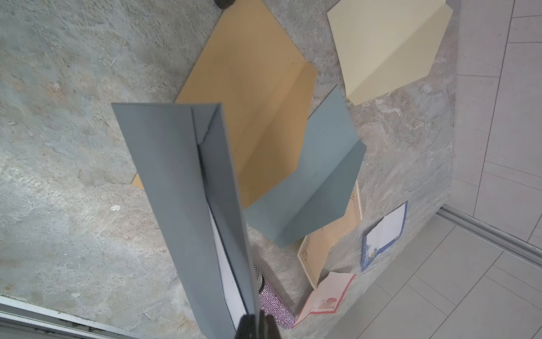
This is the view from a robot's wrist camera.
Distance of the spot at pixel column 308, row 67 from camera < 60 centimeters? Yep.
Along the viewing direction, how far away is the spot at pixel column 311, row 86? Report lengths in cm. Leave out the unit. 31.7
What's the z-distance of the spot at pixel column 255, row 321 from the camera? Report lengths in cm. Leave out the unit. 8.1
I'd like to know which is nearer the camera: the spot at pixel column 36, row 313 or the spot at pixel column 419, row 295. spot at pixel column 36, row 313
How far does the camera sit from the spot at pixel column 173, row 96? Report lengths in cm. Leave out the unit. 23.5
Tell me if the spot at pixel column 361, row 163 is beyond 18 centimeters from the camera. Yep.
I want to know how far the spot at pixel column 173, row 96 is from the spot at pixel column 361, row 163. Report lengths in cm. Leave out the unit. 30.7
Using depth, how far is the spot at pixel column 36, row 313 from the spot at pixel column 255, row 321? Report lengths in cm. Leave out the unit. 31.5
